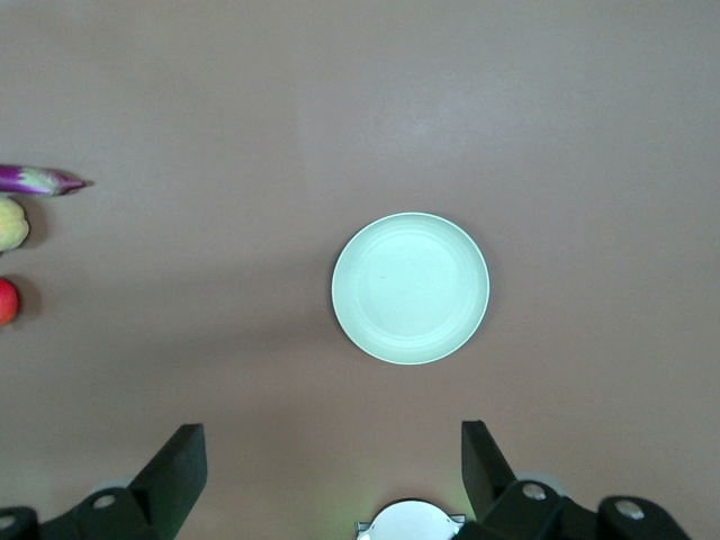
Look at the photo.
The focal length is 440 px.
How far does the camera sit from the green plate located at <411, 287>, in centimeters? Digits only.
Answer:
65
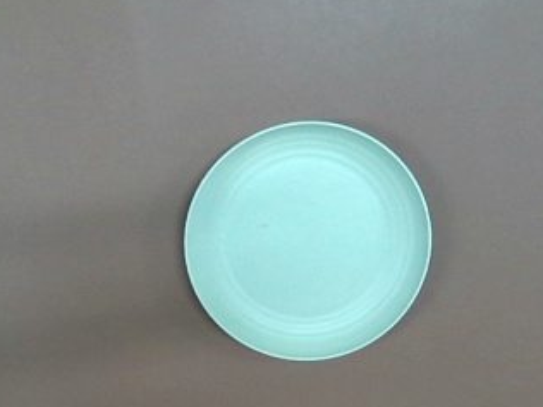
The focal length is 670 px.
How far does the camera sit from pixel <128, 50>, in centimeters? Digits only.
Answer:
60
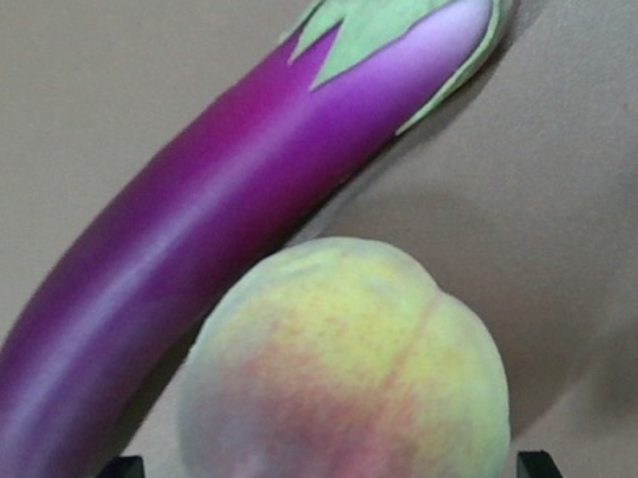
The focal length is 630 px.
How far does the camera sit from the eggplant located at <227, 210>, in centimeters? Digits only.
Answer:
15
